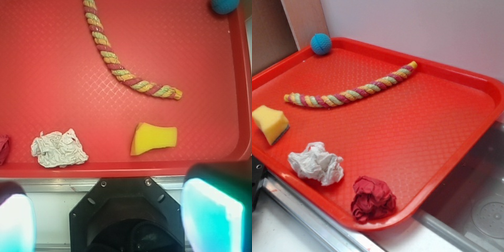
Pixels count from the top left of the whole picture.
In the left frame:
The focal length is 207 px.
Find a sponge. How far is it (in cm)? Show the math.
Pixel: (154, 138)
Edge pixels: (133, 139), (177, 139)
Size in pixels = 177 - 133 = 44 px
Physical size ≈ 5.5 cm
Depth = focal length · physical size / size in pixels = 207 · 5.5 / 44 = 25.9 cm
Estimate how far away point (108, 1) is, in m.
0.300
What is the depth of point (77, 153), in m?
0.261
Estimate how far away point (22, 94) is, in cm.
28.6
